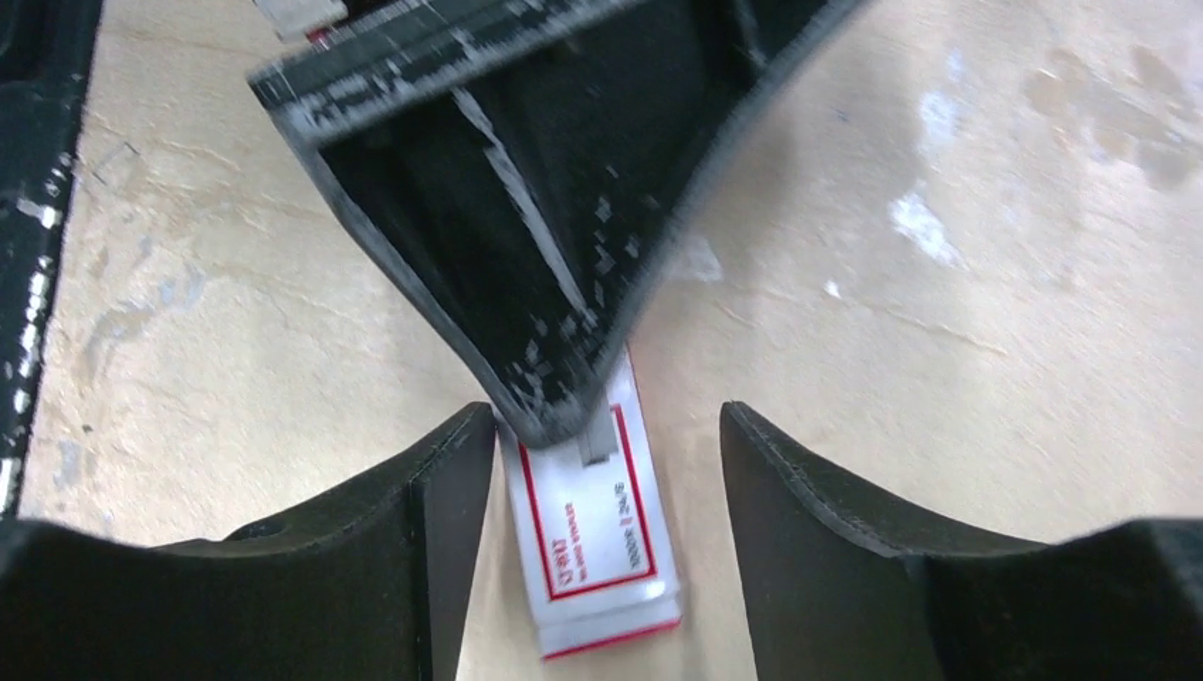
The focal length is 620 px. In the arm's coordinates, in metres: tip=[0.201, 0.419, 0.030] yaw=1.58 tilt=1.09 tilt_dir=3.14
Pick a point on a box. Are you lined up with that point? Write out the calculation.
Box: pixel (603, 532)
Where the gripper would land if lowered vertically: (606, 413)
Offset right in the picture ≈ 0.000 m
Offset up in the picture ≈ -0.028 m
Picture right, in the arm's axes = (cos(yaw), sin(yaw)) = (cos(1.58), sin(1.58)) = (-0.009, 1.000)
Picture up, in the arm's axes = (-sin(yaw), cos(yaw)) = (-1.000, -0.009)
Move = offset right × picture right + offset up × picture up = 0.000 × (-0.009, 1.000) + (-0.028) × (-1.000, -0.009) = (0.028, 0.000) m
Target = tip + move = (0.201, 0.419) + (0.028, 0.000) = (0.229, 0.419) m
Distance to move = √(0.028² + 0.000²) = 0.028 m
Lined up (within 0.02 m)? 0.028 ≥ 0.02, so no
